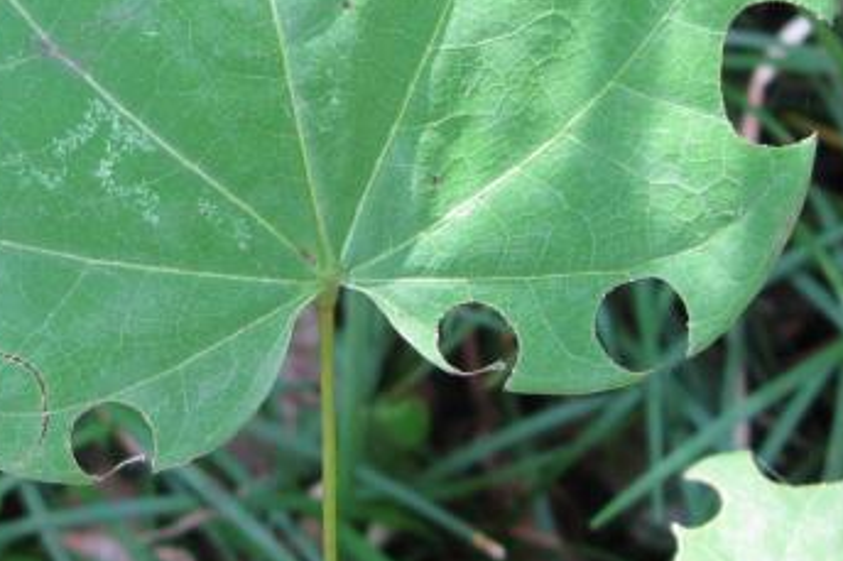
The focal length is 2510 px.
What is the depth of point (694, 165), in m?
0.16
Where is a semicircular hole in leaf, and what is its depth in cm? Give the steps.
Location: (770, 74)
Edges: (765, 3), (773, 145)
Size in pixels = √((773 - 765)² + (145 - 3)²) = 142 px
Physical size ≈ 1.3 cm
Distance from the camera = focal length · physical size / size in pixels = 2510 · 1.3 / 142 = 23.0 cm
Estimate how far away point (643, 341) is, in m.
0.22
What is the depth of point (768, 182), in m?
0.16
